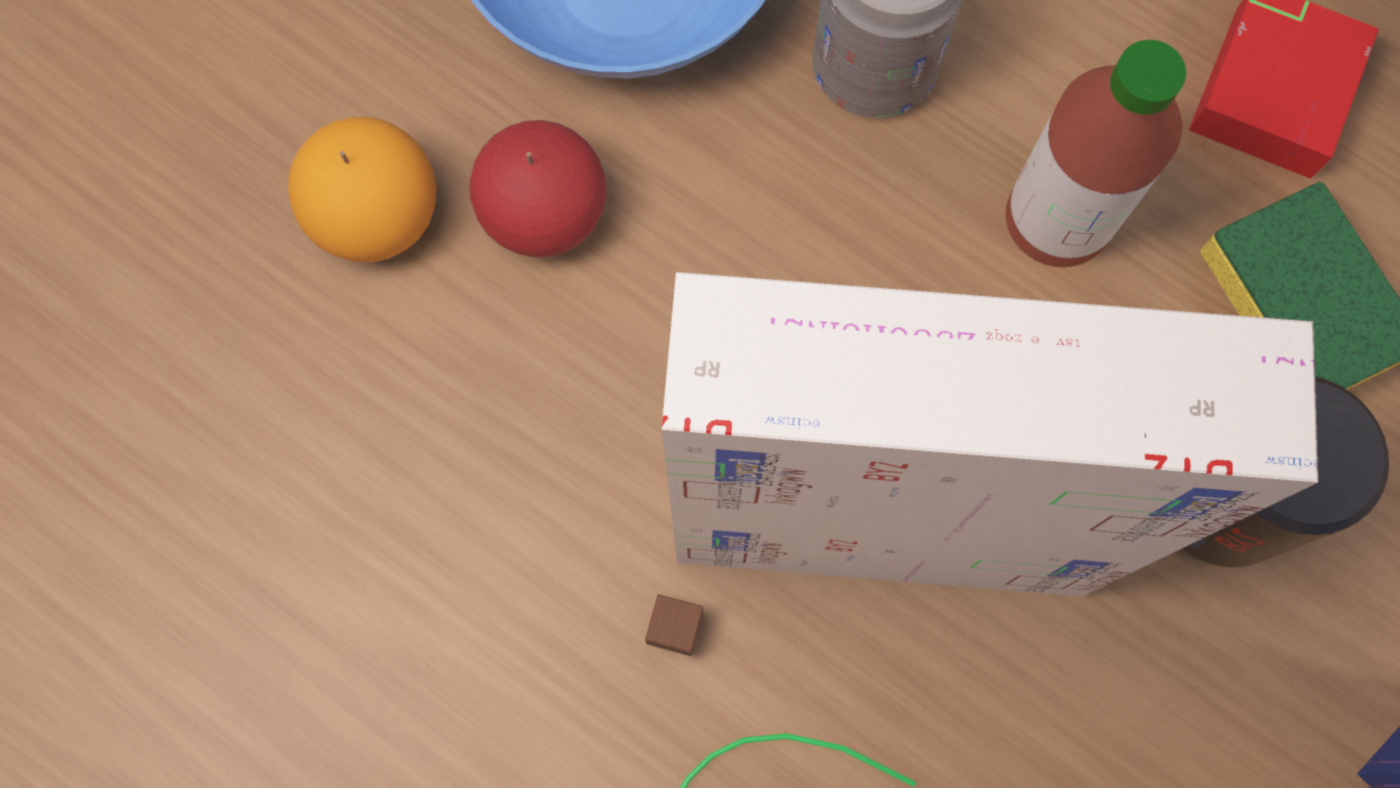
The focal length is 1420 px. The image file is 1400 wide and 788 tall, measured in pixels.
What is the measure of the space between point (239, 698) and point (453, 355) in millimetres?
206

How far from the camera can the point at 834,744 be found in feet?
2.325

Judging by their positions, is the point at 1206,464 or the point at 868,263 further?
the point at 868,263

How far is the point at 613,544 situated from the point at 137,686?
0.250 m

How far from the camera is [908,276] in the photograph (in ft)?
2.547

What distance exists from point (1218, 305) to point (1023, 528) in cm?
27.6

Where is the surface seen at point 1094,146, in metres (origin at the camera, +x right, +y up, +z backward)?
(0.182, 0.114, -0.657)

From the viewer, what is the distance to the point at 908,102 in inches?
30.85

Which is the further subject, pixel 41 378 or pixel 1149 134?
pixel 41 378

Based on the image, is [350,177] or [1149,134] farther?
[350,177]

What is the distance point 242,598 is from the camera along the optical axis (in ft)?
2.398

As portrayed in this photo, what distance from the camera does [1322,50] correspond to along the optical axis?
2.555 ft

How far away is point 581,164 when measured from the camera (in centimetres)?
73.1

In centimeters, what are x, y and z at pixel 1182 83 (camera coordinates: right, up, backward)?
(21.1, 13.6, -62.2)

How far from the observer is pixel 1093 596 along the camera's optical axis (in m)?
0.731

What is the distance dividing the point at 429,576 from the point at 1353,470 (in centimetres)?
44.6

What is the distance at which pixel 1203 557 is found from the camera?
2.377 ft

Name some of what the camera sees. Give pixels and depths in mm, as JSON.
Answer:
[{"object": "bottle", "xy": [1098, 155], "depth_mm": 659}, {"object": "block", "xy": [674, 625], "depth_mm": 703}]
